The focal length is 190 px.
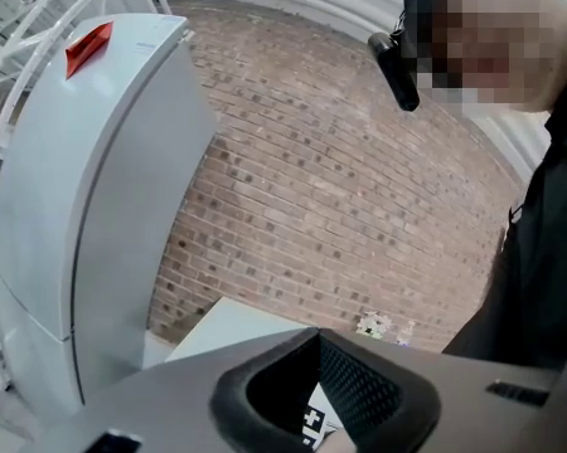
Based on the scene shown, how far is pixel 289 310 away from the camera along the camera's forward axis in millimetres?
912

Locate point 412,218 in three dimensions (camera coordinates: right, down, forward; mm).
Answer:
(738, -57, 937)

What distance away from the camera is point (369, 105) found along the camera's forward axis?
3.088 ft

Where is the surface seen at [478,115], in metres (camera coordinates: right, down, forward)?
(1.435, -0.914, 0.885)

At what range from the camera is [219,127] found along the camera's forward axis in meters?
0.92

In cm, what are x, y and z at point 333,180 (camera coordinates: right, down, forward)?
(24.7, -23.7, 92.8)

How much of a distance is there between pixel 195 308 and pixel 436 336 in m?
1.56

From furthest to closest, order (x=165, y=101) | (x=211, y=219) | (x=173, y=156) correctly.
(x=211, y=219) > (x=173, y=156) > (x=165, y=101)

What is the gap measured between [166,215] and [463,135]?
1.91 metres

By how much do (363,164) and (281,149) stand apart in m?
0.44

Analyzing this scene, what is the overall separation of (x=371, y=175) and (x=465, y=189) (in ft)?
2.56

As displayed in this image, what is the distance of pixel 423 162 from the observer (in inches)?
37.17

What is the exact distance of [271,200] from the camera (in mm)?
919

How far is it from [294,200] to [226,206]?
0.33 meters

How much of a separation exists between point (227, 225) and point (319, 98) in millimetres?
833

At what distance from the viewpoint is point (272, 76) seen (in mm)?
932

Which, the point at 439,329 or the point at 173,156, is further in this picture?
the point at 439,329

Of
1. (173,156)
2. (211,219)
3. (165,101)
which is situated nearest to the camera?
(165,101)

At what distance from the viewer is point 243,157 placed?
92.2cm

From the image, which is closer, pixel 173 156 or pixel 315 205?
pixel 173 156

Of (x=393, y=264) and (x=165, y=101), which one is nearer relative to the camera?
(x=165, y=101)

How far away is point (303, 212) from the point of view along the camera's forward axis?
3.024ft

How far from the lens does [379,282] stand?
92.8cm
